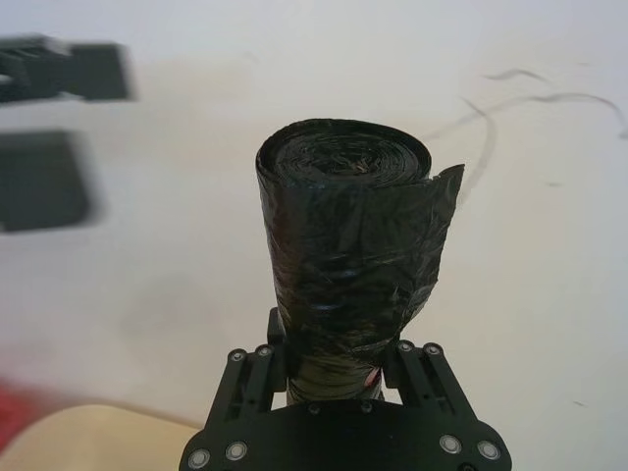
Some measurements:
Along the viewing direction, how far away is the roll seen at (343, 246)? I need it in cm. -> Roughly 9.7 cm from the viewpoint.
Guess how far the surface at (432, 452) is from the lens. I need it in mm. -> 95 mm.
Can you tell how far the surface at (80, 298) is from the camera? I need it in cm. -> I'd estimate 29.1 cm.
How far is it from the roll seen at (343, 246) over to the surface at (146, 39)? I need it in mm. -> Roughly 201 mm in a straight line.
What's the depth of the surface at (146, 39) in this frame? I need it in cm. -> It's 22.2 cm away.
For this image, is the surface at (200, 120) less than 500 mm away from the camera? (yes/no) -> Yes.
